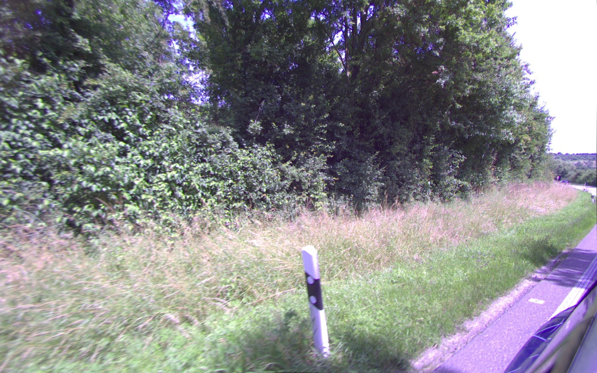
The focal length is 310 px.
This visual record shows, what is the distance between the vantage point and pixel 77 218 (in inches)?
181

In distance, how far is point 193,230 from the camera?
5730 millimetres

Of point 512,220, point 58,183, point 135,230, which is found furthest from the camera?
point 512,220

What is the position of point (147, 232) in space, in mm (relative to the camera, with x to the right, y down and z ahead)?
(-2435, 793, 5119)

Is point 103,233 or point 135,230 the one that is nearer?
point 103,233

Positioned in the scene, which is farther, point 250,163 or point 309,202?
point 309,202

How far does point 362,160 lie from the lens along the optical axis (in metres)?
10.6

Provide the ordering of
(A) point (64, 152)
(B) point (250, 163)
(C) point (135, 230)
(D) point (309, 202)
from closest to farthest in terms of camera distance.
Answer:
1. (A) point (64, 152)
2. (C) point (135, 230)
3. (B) point (250, 163)
4. (D) point (309, 202)

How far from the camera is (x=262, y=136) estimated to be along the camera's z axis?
8.31m

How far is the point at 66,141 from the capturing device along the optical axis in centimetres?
438

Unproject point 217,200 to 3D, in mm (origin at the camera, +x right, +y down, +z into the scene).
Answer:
(-1639, 353, 6535)

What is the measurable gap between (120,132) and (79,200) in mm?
1307

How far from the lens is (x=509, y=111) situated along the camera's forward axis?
1283 centimetres

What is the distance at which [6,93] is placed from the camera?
14.2ft

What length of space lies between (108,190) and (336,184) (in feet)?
19.4

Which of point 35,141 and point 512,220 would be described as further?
point 512,220

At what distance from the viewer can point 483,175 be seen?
17.0 m

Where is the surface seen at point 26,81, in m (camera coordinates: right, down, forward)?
(-4.18, -1.52, 4.81)

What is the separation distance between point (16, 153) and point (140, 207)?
1.85 m

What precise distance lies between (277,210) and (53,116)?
15.0 feet

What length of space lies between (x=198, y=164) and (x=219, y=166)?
402 millimetres

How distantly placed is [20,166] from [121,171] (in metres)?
1.37

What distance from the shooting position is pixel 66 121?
5213mm
